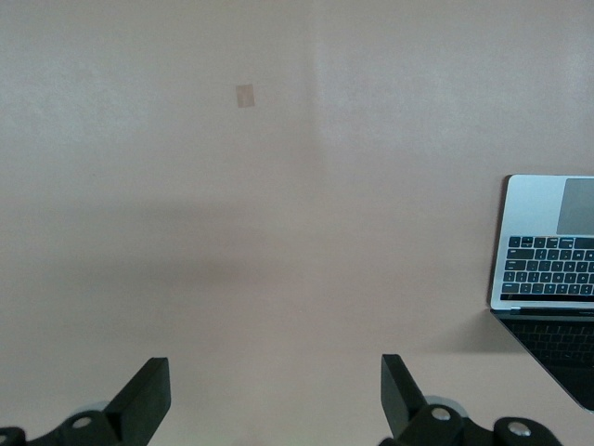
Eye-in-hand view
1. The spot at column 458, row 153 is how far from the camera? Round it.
20 inches
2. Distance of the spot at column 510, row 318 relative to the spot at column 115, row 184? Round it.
25 inches
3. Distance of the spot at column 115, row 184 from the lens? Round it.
21 inches
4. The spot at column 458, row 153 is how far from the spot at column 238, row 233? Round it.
13 inches
